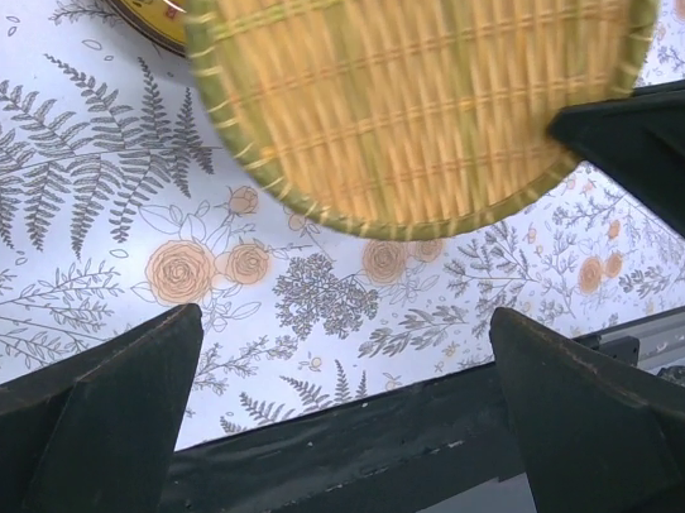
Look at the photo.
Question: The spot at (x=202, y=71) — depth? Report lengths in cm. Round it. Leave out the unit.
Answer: 19

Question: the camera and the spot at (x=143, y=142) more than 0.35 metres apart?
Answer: No.

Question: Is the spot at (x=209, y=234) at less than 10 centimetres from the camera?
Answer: No.

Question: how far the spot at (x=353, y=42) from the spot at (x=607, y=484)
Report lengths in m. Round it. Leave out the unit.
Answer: 0.17

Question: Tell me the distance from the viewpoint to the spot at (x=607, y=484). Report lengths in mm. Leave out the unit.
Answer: 84

